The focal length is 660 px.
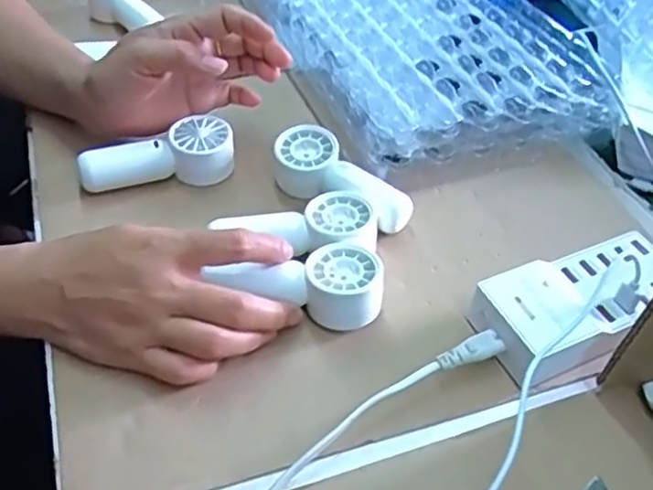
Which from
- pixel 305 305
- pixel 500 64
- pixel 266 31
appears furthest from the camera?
pixel 500 64

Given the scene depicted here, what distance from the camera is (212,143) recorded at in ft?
1.60

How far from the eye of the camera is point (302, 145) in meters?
0.49

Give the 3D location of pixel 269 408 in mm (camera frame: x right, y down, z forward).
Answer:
(-32, 90, 366)

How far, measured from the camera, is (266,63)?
493 mm

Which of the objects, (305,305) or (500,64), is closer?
(305,305)

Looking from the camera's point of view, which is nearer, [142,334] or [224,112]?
[142,334]

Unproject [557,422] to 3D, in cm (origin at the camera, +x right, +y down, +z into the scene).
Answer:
(12.9, 10.0, 37.1)

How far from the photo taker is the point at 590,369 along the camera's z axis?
1.309ft

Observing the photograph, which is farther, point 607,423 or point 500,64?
point 500,64

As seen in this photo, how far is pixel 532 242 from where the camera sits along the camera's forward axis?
468 millimetres

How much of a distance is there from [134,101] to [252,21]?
0.10 m

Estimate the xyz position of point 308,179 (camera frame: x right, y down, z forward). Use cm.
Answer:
(-1.3, -4.7, 48.0)

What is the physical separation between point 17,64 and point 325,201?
27.1cm

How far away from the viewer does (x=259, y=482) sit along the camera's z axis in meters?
0.34

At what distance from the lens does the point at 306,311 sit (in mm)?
410

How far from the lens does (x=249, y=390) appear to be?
37.8cm

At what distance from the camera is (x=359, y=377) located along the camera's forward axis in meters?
0.38

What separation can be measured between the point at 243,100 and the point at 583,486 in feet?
1.16

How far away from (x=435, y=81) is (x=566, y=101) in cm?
10.4

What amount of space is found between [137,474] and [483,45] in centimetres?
44.8

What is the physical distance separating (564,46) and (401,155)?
214 millimetres

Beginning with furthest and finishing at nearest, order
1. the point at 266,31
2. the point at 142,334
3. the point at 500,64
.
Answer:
the point at 500,64, the point at 266,31, the point at 142,334
